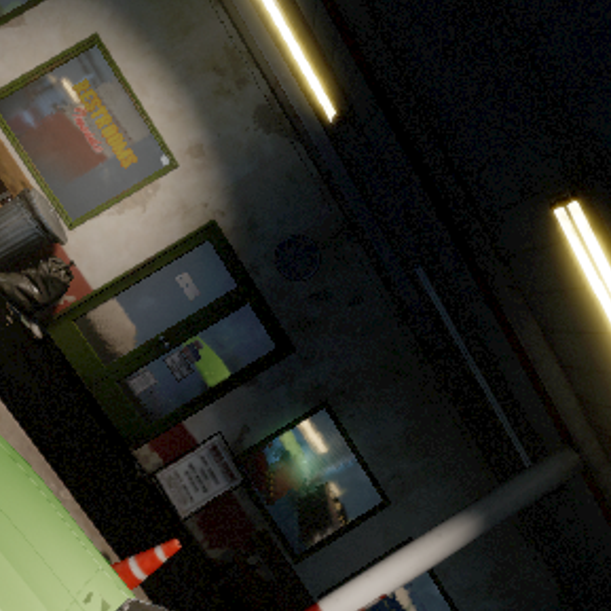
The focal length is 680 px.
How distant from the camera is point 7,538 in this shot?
120 inches

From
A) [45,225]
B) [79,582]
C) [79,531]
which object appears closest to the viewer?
[79,582]

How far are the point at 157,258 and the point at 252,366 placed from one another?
1.80 m

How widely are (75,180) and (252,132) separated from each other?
227cm

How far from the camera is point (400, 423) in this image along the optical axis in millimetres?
9149

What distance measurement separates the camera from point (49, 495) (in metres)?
3.79

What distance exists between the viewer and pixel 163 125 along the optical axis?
919 centimetres

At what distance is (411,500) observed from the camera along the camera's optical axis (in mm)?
9111

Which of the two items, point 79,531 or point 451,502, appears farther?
point 451,502

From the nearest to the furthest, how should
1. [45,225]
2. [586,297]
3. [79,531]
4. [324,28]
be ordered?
[79,531] → [586,297] → [324,28] → [45,225]

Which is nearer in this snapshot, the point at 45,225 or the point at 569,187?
the point at 569,187

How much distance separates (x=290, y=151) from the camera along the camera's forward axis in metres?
9.23

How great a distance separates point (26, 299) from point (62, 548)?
5634 mm

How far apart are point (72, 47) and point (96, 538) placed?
603 centimetres

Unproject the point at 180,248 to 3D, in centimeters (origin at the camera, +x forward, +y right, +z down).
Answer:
(921, -154, -64)

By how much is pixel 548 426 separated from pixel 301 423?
368 centimetres

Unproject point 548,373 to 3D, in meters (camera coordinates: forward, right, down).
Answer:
(5.31, 1.99, 0.56)

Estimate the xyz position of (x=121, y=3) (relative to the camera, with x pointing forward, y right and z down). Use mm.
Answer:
(9228, -2108, -3473)

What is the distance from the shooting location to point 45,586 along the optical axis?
3.04m

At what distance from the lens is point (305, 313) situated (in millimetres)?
9161

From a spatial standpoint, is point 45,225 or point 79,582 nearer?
point 79,582

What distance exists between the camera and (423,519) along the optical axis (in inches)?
358

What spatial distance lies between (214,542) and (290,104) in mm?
5733
